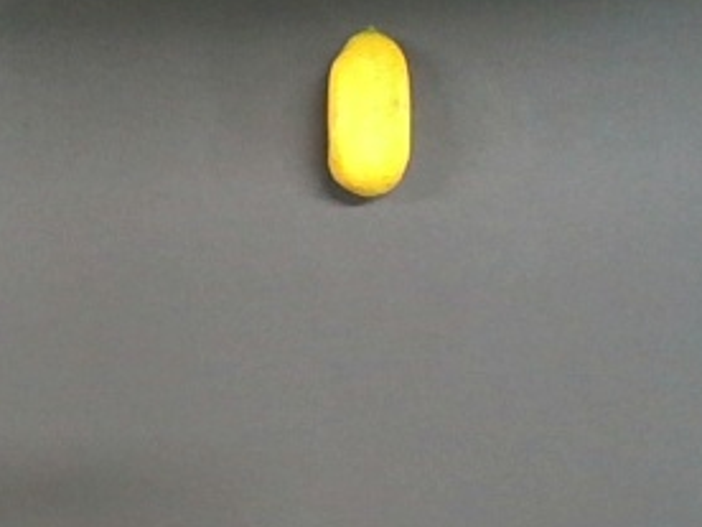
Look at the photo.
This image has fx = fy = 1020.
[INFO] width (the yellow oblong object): 41 millimetres
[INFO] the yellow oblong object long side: 87 millimetres
